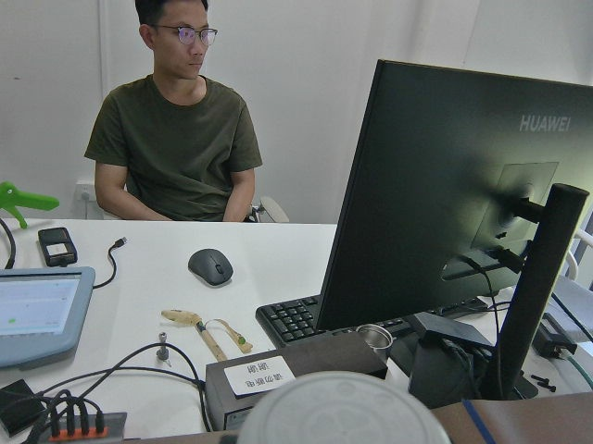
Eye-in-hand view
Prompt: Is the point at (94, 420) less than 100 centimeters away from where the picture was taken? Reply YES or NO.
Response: YES

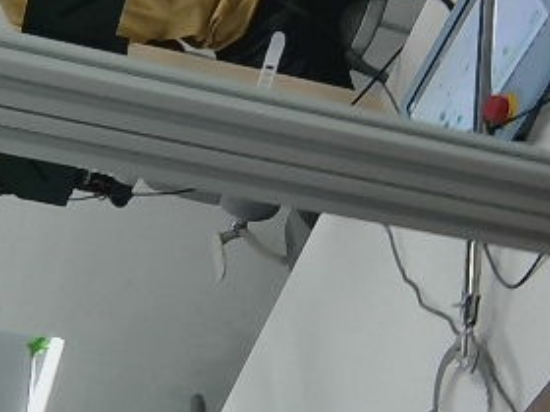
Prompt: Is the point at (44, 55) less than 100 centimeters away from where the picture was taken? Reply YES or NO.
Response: YES

